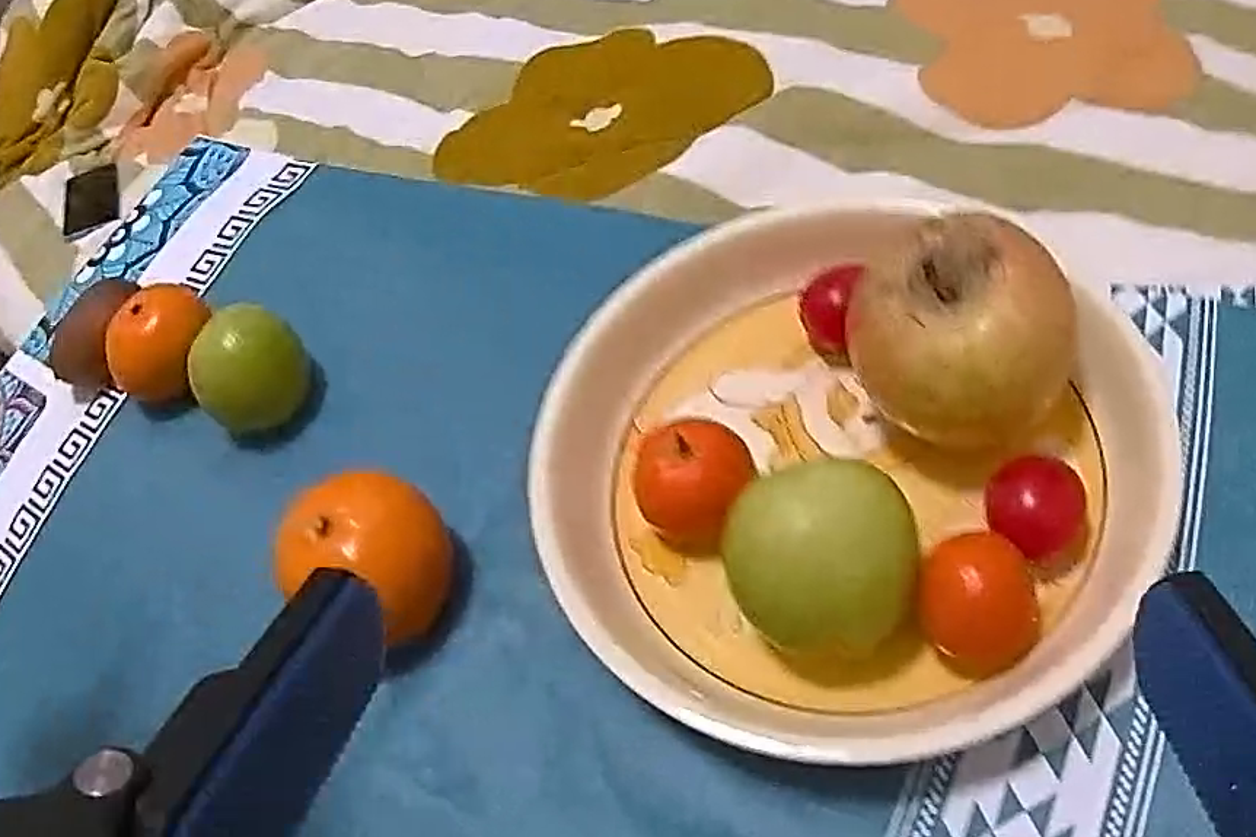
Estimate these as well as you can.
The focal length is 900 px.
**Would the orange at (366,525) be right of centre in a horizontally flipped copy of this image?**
Yes

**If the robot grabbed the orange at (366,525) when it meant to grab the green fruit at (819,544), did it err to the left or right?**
Left

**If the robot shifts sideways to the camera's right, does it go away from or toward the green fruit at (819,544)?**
Toward

